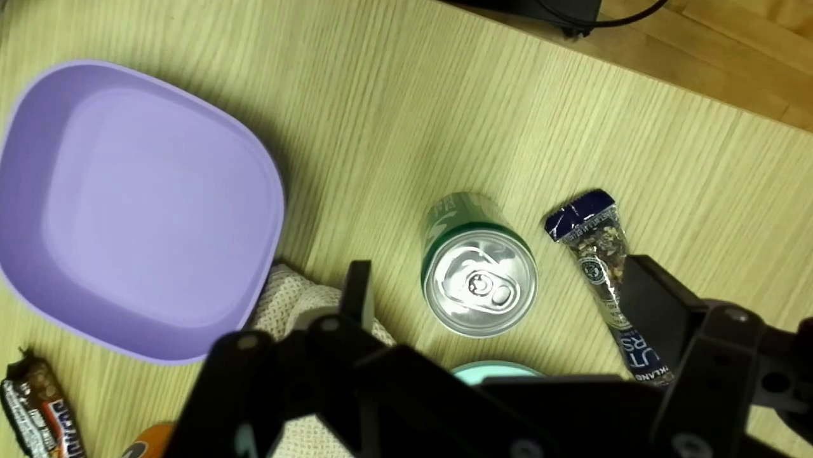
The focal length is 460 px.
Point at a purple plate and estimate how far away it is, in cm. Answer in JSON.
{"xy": [142, 202], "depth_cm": 32.5}
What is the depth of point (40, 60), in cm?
30.9
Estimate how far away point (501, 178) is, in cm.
31.1
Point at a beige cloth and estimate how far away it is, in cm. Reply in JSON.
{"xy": [292, 294], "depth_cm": 32.0}
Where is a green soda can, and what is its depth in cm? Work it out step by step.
Location: (478, 269)
Opposite edges: (427, 301), (515, 233)
Size in pixels = √((515 − 427)² + (301 − 233)²) = 111 px
Actual size ≈ 5.2 cm
Depth = focal length × actual size ÷ size in pixels = 460 × 5.2 ÷ 111 = 21.5 cm
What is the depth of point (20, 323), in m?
0.353
